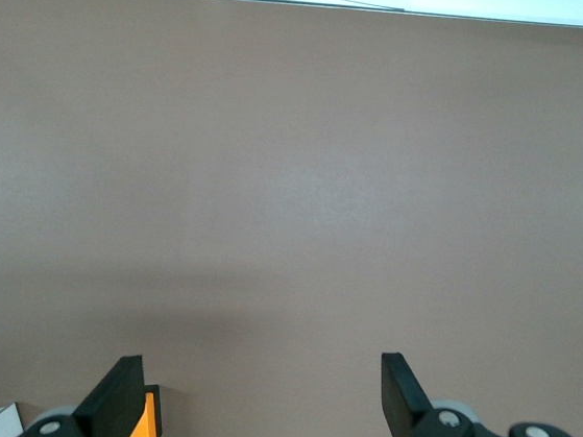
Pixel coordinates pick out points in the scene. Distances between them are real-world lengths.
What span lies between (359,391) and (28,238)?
556mm

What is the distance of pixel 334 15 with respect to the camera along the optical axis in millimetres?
626

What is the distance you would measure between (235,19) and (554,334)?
70.7cm

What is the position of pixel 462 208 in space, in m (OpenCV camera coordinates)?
(0.269, -0.017, 0.635)

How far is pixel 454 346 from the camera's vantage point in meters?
0.633

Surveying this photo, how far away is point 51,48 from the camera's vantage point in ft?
1.986

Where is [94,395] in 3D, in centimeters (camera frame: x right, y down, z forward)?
(-5.9, 5.3, 12.0)

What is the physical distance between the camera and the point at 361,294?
0.627 m

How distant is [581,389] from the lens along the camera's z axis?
64.1 cm

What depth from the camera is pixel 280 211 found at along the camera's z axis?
2.038ft

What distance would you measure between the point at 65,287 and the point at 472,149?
26.16 inches

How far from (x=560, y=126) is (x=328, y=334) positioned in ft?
1.633

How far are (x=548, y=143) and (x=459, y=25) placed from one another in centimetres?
23.6

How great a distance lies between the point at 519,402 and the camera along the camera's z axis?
0.637 metres

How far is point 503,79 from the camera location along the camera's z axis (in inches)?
25.13

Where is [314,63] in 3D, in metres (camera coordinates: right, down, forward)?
(0.036, -0.242, 0.624)

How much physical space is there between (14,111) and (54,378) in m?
0.408

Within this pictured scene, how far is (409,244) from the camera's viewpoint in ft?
2.070
